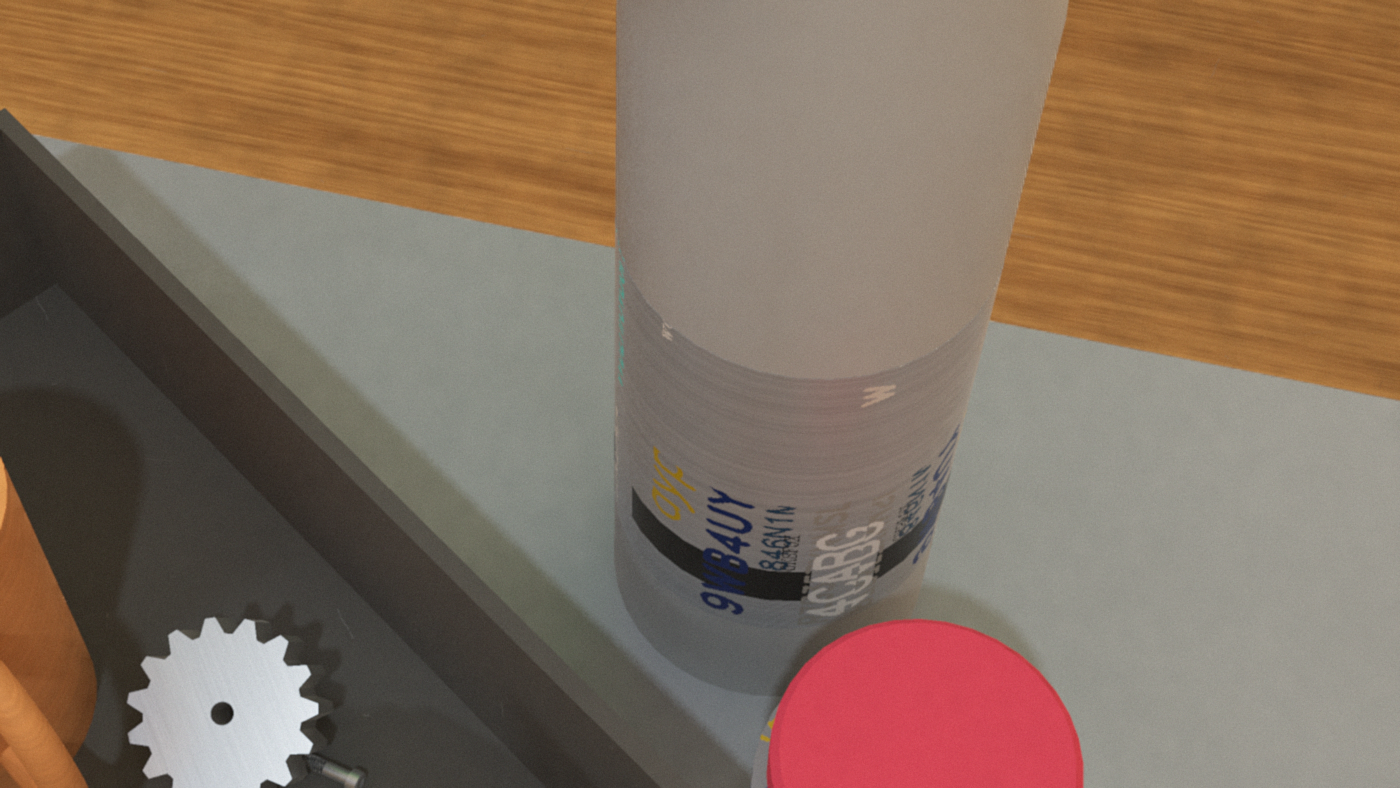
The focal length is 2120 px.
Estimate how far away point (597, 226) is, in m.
1.747
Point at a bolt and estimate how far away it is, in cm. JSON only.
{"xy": [335, 771], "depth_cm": 55.4}
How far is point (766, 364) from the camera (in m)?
0.449
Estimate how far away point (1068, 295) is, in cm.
172.5
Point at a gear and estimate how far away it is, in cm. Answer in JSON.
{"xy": [205, 698], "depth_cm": 53.6}
